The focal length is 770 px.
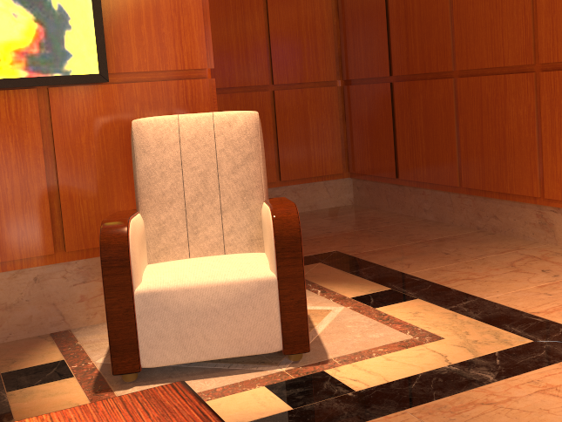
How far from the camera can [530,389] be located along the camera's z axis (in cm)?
254

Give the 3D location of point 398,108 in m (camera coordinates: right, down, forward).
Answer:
(0.90, -0.78, 5.84)

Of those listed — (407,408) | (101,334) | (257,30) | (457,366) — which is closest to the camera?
(407,408)

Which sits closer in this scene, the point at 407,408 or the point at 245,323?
the point at 407,408

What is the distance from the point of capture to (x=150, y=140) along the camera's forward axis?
327 cm

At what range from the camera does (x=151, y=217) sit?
3270 millimetres

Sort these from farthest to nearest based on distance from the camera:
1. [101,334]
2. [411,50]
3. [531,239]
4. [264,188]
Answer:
[411,50], [531,239], [101,334], [264,188]

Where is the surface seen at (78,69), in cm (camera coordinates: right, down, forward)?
(-90, -64, 351)

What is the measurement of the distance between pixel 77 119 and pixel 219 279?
1.18m

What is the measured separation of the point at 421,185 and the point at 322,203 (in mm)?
1174

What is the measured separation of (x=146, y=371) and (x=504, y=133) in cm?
279

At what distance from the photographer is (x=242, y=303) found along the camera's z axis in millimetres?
2917

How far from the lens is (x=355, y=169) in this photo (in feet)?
21.6

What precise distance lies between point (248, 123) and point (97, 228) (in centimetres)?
93

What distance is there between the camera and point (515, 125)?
15.3 feet

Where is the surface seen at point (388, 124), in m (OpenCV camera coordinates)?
(0.84, -0.68, 6.01)

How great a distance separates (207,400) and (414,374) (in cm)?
73

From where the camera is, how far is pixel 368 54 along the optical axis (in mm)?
6138

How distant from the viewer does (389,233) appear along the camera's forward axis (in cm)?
537

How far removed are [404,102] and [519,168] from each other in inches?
52.2

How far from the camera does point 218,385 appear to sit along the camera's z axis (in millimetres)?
2841

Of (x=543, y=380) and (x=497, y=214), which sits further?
(x=497, y=214)

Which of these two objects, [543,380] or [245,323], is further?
[245,323]
